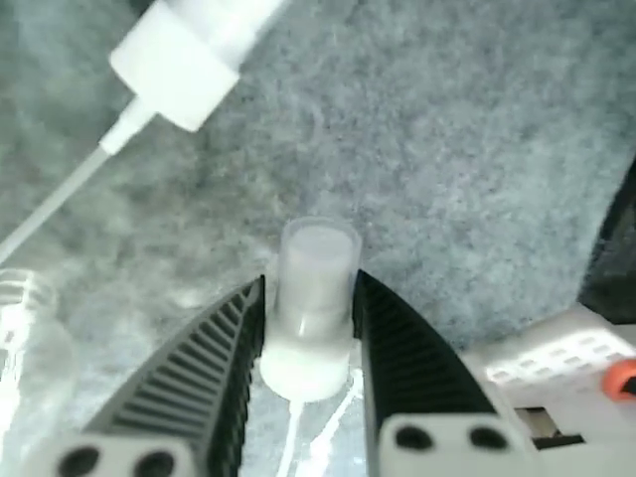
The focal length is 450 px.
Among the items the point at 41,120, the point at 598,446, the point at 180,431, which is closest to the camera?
the point at 180,431

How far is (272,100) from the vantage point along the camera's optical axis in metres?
0.116

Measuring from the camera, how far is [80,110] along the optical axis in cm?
11.2

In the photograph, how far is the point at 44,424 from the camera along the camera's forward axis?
179 millimetres

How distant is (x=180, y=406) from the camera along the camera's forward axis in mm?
87

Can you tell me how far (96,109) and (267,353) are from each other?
0.253ft

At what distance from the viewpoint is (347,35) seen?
10.8 cm

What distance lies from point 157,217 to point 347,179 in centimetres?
5.7

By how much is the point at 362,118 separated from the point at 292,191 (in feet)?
0.095

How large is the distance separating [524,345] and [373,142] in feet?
0.320

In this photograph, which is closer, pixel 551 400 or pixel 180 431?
pixel 180 431

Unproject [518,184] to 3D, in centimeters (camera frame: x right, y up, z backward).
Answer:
(6.2, 1.8, -13.8)

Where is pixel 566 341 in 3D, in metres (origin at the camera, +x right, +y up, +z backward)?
(0.089, -0.035, -0.161)

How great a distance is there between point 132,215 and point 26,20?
53mm

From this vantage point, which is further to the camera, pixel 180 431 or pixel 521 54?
pixel 521 54

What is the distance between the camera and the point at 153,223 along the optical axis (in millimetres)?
133

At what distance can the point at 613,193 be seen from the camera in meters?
0.145

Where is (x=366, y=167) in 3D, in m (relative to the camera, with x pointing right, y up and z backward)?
(0.014, 0.022, -0.129)

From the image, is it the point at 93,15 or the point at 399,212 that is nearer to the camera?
the point at 93,15

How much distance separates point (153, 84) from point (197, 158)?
2.8cm

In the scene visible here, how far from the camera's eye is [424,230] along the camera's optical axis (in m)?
0.144

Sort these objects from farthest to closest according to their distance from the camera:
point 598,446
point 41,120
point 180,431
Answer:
point 598,446 → point 41,120 → point 180,431

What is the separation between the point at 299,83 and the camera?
0.114m
